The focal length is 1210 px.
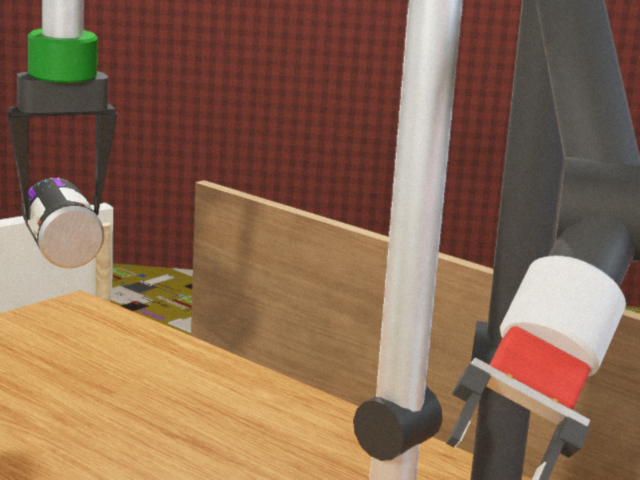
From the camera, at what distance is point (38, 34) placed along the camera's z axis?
130.8cm

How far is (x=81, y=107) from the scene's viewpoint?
1.337 metres

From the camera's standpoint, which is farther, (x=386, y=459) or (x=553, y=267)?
(x=386, y=459)

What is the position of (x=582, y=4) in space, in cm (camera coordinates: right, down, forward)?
(21.1, -18.9, 97.4)

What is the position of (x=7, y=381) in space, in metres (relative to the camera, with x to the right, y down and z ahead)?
(-0.406, 0.184, 1.577)

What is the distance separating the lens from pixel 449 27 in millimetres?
997

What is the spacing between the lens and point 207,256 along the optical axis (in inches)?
82.01

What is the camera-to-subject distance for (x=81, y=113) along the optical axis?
1.348m

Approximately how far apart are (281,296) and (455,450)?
58.5 centimetres

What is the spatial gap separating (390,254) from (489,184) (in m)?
3.128

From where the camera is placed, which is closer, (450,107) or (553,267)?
(553,267)

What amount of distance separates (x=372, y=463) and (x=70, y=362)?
0.644 metres

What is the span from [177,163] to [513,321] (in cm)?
344.8

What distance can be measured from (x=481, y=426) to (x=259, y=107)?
9.720 ft

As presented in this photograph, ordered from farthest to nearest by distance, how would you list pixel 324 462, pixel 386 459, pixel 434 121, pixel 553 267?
1. pixel 324 462
2. pixel 386 459
3. pixel 434 121
4. pixel 553 267

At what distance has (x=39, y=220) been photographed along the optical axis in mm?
1346

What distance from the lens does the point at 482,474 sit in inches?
49.75

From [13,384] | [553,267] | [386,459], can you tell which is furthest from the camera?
[13,384]

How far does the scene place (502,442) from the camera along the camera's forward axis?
4.082ft

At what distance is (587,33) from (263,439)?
2.329 feet

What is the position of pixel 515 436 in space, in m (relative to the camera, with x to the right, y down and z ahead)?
(0.200, 0.201, 1.244)

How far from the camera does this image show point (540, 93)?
1082 millimetres

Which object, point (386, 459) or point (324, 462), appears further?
point (324, 462)
